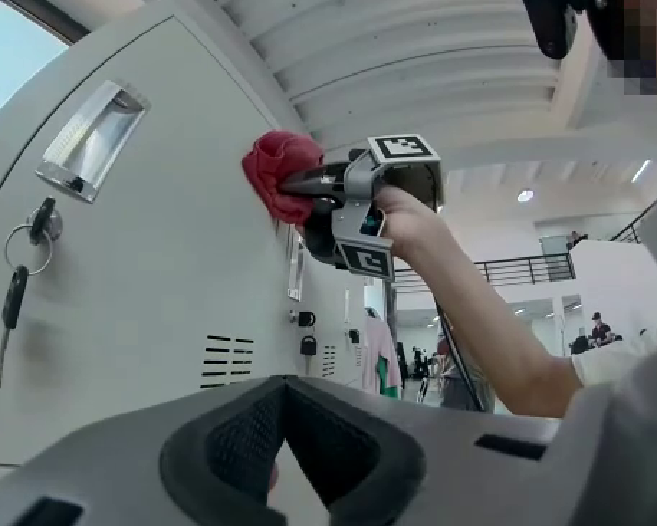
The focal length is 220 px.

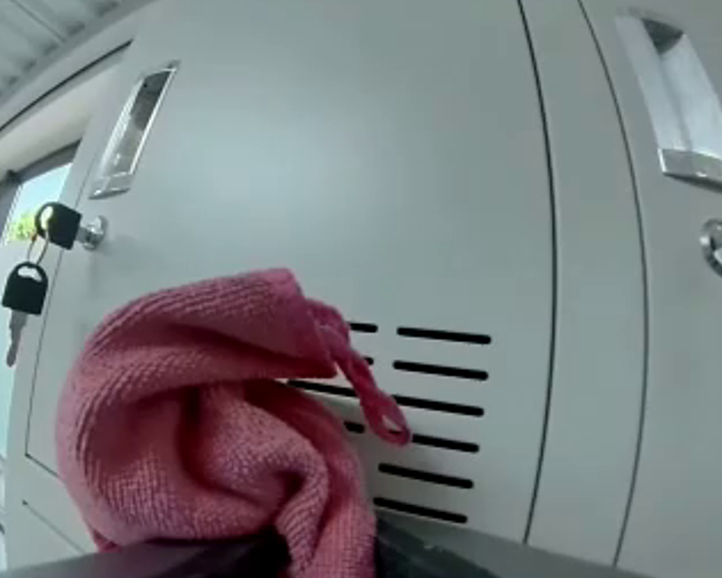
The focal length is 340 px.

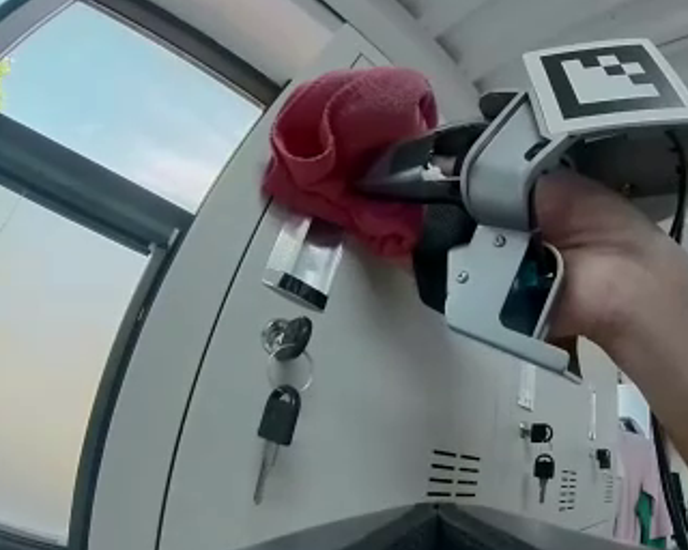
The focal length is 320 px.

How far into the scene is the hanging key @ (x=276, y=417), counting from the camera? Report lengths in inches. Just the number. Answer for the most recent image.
5
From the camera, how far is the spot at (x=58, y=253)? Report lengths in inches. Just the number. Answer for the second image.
7
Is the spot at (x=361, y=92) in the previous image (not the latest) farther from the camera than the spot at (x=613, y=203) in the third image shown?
Yes
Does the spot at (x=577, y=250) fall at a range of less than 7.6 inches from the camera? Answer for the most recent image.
Yes
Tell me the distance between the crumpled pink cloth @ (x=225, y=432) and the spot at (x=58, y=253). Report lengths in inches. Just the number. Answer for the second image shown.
8
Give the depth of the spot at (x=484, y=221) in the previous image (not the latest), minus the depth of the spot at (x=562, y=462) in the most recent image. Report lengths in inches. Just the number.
-9
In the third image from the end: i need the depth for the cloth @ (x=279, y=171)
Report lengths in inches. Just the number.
10
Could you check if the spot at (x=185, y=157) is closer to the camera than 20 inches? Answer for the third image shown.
No
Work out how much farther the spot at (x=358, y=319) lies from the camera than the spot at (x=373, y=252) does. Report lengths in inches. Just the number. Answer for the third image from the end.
21
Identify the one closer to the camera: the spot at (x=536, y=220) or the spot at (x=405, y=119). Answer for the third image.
spot at (x=536, y=220)
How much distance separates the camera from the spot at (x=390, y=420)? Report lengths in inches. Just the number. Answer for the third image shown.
8
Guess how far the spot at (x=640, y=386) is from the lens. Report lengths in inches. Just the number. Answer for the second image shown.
4
